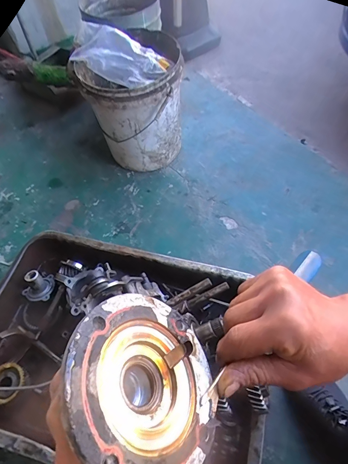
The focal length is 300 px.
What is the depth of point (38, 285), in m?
0.75
